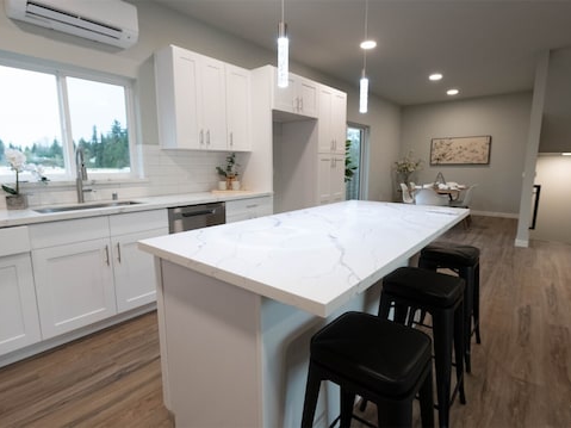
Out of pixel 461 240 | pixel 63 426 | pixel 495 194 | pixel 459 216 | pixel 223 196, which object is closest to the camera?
pixel 63 426

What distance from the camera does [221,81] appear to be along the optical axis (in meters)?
3.22

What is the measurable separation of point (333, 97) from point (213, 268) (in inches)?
152

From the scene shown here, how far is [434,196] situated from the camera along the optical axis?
17.6 ft

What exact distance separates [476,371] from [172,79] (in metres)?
3.23

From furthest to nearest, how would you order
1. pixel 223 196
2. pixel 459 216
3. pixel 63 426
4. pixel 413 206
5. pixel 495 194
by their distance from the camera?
pixel 495 194
pixel 223 196
pixel 413 206
pixel 459 216
pixel 63 426

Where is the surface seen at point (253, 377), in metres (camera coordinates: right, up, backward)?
(-0.11, -0.56, -1.07)

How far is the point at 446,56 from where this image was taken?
449cm

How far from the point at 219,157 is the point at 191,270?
8.60 ft

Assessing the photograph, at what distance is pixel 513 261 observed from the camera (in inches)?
159

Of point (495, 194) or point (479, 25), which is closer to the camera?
point (479, 25)

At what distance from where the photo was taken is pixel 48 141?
8.39 feet

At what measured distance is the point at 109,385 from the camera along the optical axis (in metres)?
1.79

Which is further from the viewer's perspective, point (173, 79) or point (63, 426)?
point (173, 79)

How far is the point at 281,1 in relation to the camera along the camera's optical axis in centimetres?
279

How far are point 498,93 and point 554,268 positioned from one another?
4.69 meters

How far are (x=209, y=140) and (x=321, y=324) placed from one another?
2387 mm

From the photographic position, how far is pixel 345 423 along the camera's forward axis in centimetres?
125

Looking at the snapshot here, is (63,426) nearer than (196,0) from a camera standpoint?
Yes

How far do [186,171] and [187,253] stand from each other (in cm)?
236

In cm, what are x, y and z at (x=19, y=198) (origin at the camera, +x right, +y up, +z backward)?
(-191, 11, -224)

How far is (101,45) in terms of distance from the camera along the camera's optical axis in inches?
105

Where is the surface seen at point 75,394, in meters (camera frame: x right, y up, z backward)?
(-1.16, -0.99, -1.72)
